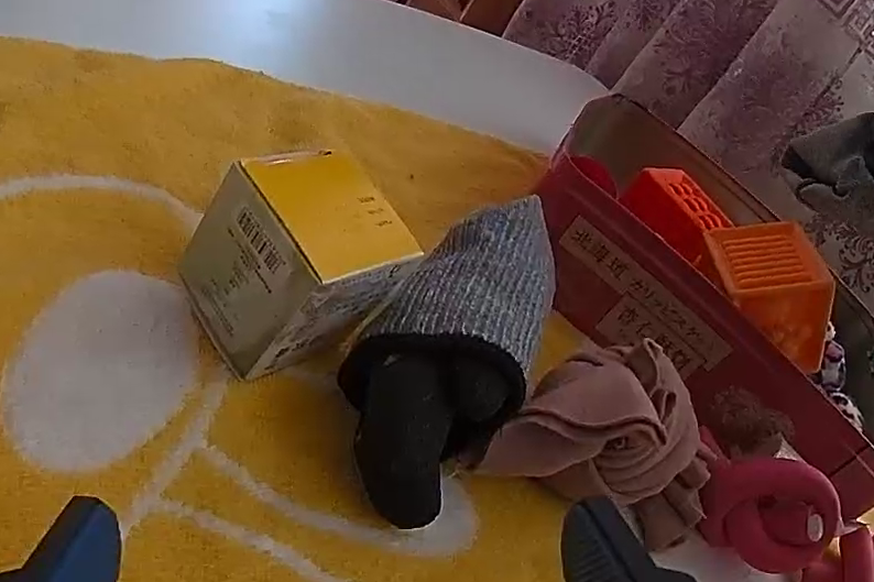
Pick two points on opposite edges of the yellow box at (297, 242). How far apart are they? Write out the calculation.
Actual size ≈ 6.9 cm
Endpoints: (194, 315), (377, 187)
Size in pixels = sqrt((377 - 194)^2 + (315 - 187)^2) = 223 px
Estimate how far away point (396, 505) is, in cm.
18.1
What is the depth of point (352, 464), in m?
0.20
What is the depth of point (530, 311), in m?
0.20
